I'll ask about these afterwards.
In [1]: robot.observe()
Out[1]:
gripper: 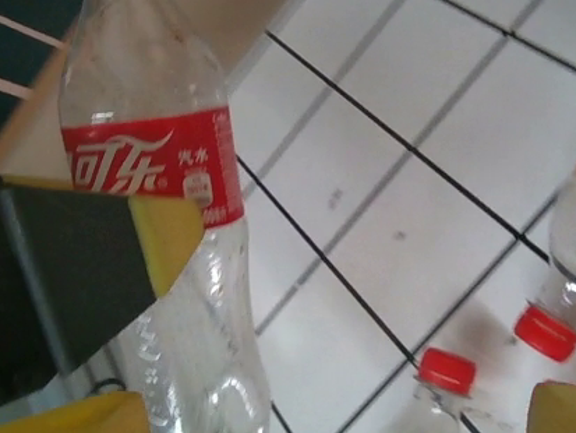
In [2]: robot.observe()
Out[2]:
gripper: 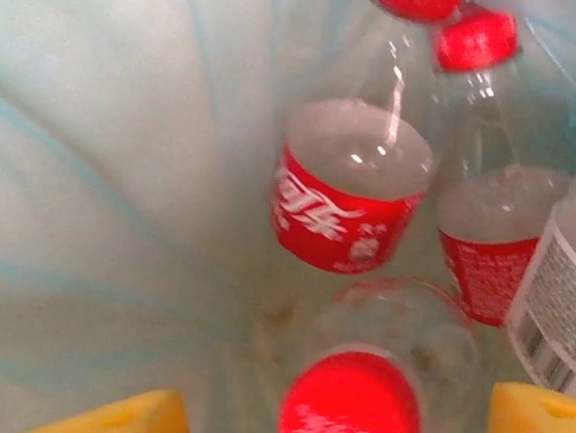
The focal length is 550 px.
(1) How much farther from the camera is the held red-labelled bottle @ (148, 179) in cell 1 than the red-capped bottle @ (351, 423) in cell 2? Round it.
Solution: 9 centimeters.
